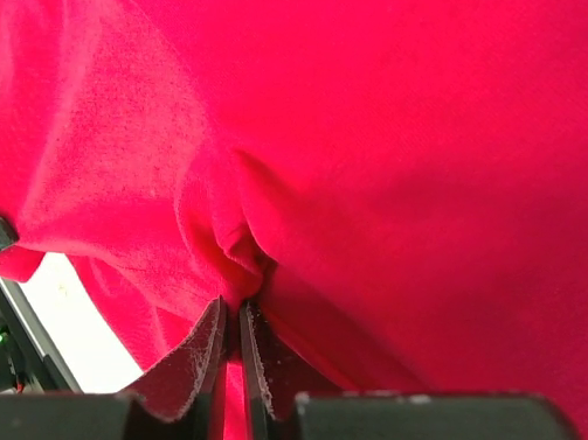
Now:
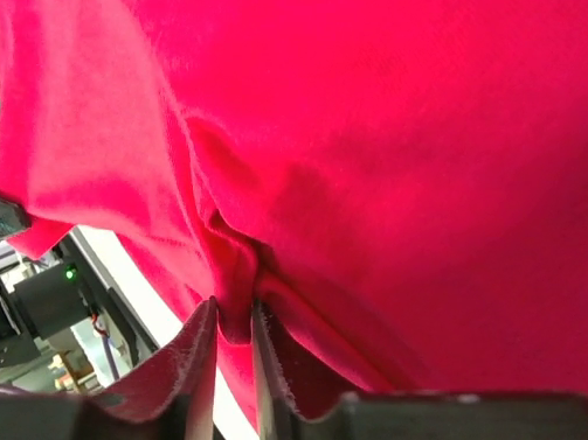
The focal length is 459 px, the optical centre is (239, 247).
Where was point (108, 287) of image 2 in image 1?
[43, 355]
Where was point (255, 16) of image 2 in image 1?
[315, 91]
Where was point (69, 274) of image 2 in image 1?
out of view
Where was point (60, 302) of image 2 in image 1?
out of view
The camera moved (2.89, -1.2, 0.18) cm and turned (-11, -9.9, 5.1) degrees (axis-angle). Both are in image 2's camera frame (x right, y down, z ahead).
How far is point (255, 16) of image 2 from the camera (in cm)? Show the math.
In image 1: (315, 91)
Lens distortion: small
With the camera's turn undone = (315, 91) rotated by (11, 9.9, -5.1) degrees = (391, -37)
Shift in x = 391 − 255 = 136 px
Pixels from centre = 391 − 239 = 152 px
Depth = (focal length × move right − pixels from centre × move ahead) ÷ shift = (459 × 2.89 − 152 × 0.18) ÷ 136 = (1326.51 − 27.36) ÷ 136 = 1299.15 ÷ 136 = 9.6 cm
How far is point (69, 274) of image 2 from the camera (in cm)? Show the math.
In image 1: out of view, so can't triangulate
Depth ≈ 44.0 cm
